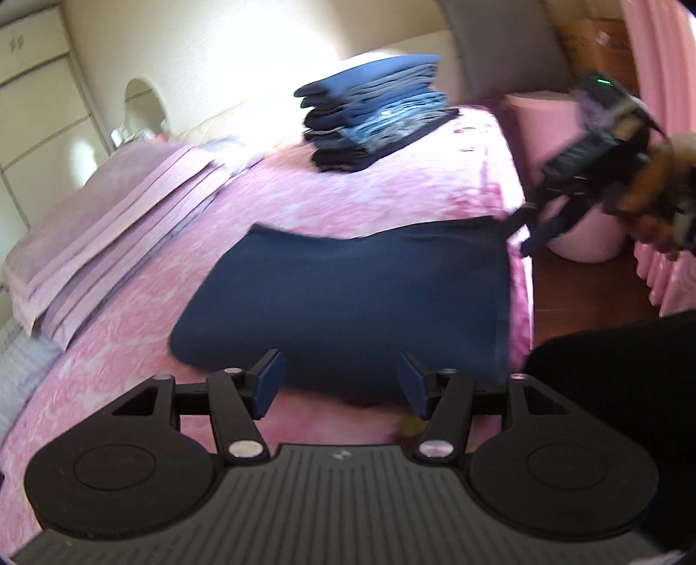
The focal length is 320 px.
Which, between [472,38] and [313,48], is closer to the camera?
[472,38]

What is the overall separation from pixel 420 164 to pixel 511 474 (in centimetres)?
56.9

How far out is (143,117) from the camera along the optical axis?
4.892 feet

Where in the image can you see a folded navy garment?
(348,304)

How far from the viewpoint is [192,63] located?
1.224 m

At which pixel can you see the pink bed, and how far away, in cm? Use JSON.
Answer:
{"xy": [413, 191], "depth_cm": 47.2}

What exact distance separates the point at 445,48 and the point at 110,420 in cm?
109.1

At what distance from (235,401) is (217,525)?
4.3cm

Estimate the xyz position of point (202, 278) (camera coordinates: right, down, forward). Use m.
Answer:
(-0.250, -0.013, 0.535)

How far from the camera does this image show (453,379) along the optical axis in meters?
0.096

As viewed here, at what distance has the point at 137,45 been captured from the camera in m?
1.218

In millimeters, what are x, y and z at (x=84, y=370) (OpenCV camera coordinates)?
(-488, 158, 454)

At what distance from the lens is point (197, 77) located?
126.3 centimetres

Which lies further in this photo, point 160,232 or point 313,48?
point 313,48

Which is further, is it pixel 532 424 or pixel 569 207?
pixel 569 207

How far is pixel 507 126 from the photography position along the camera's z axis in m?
0.775

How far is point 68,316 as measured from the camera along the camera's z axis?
1.907 ft

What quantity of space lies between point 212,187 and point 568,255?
1.169 m

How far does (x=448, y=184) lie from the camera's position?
45.1 centimetres
